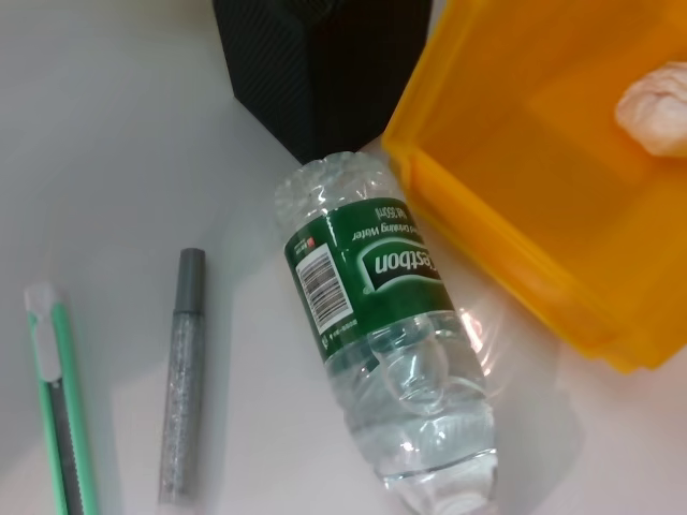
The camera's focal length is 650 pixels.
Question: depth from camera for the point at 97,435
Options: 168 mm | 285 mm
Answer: 285 mm

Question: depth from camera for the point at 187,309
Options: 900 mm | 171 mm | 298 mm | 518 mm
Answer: 298 mm

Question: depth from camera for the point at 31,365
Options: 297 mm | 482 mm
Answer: 297 mm

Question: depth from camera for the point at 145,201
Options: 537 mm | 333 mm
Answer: 333 mm

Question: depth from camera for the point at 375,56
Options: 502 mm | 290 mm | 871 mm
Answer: 290 mm

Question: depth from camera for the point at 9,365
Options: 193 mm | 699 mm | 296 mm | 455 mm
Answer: 296 mm

